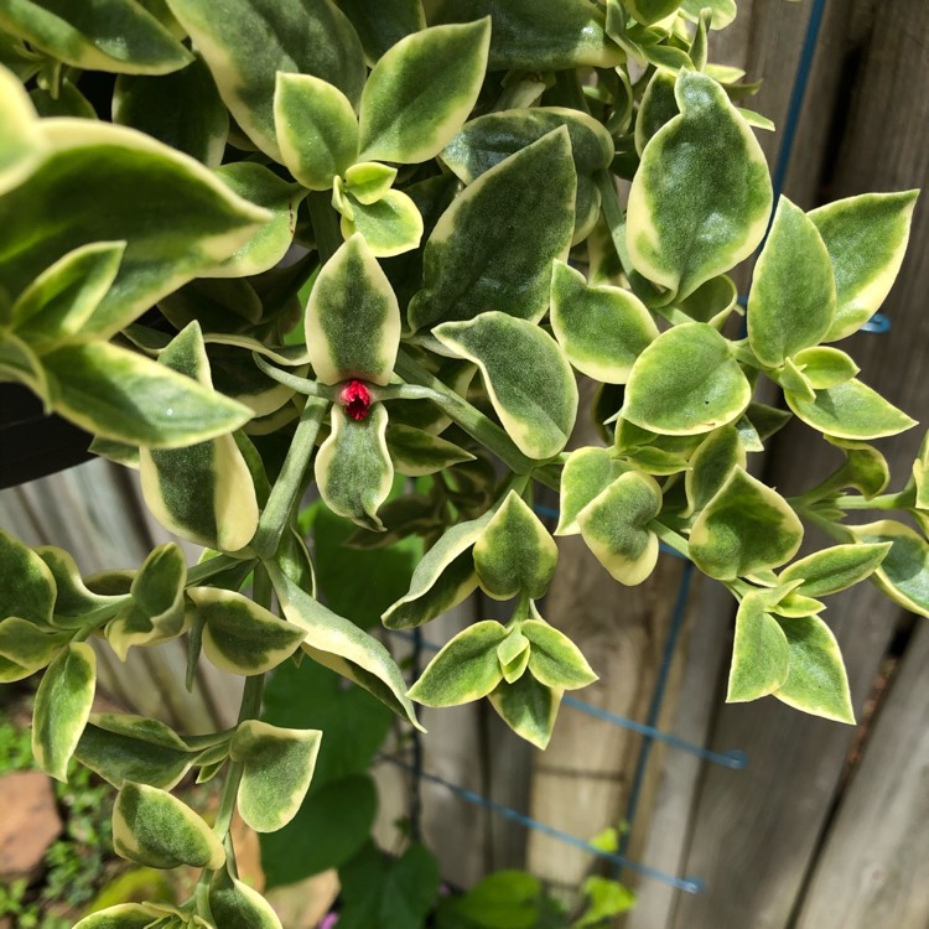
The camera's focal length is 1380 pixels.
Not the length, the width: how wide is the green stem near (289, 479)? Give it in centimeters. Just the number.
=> 0.4
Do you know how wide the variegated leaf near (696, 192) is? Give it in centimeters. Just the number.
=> 1.9
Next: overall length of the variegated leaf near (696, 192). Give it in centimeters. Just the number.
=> 3.1
